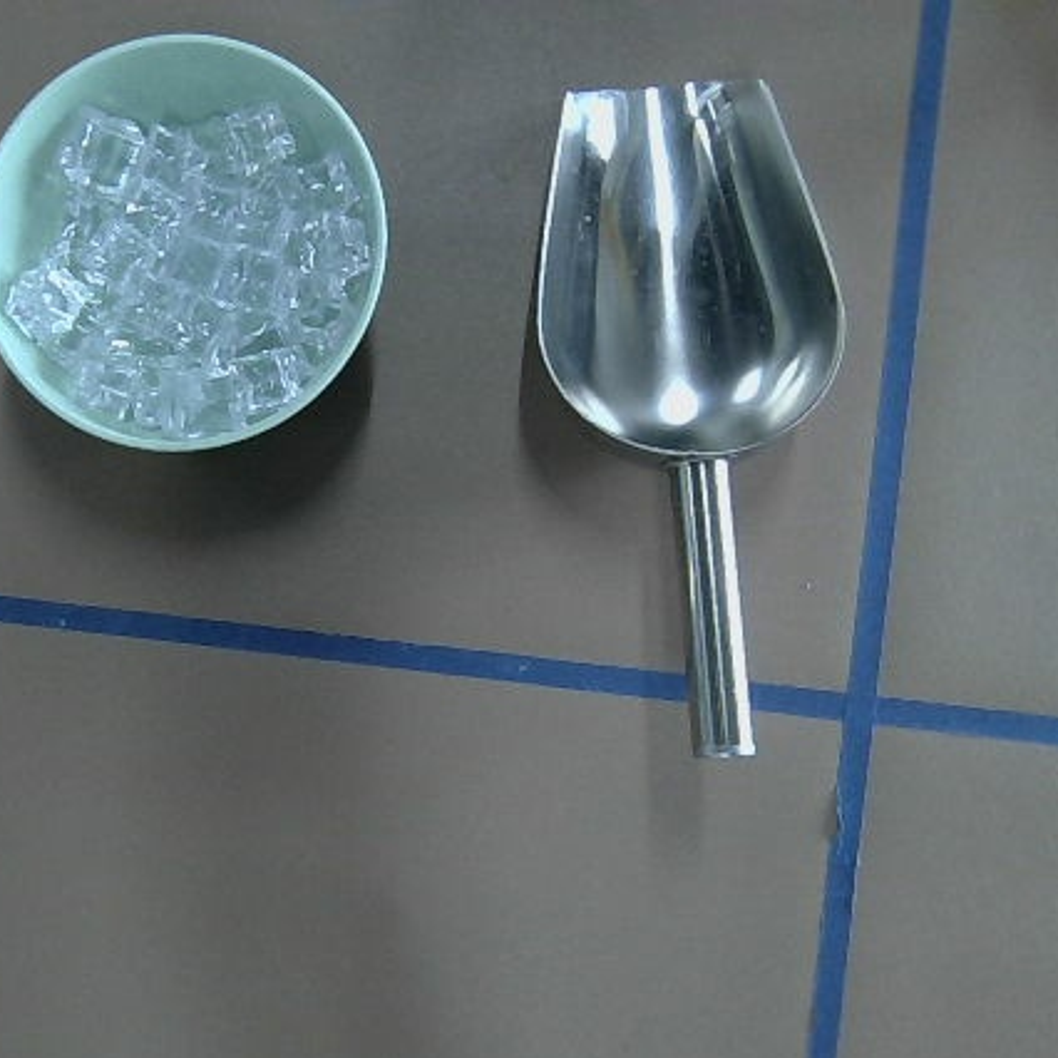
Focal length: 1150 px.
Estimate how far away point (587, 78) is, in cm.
41.6
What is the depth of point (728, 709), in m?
0.351
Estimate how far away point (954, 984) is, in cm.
39.7
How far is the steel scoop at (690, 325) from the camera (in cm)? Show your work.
Actual span ≈ 21.7 cm
Edges: (690, 83), (690, 701)
Span in pixels = 701 - 83 = 618 px
Distance = focal length × actual span / span in pixels = 1150 × 21.7 / 618 = 40.4 cm
